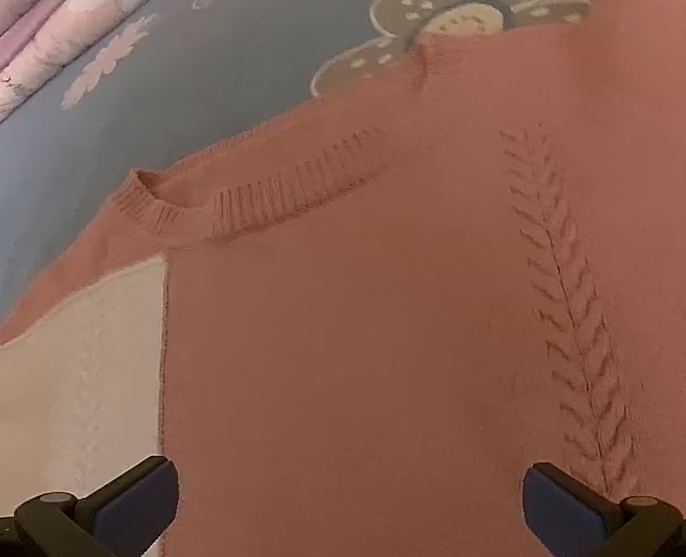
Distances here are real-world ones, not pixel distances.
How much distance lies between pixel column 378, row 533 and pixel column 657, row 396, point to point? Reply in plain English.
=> It's about 0.098 m.
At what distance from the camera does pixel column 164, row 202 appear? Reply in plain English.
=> It's 0.323 m away.
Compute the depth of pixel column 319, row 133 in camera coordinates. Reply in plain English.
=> Somewhere near 0.295 m.
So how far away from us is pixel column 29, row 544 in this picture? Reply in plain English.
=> It's roughly 0.074 m from the lens.
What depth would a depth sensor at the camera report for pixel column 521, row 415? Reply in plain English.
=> That's 0.172 m.
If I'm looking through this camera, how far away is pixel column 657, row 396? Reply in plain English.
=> The camera is 0.152 m from pixel column 657, row 396.
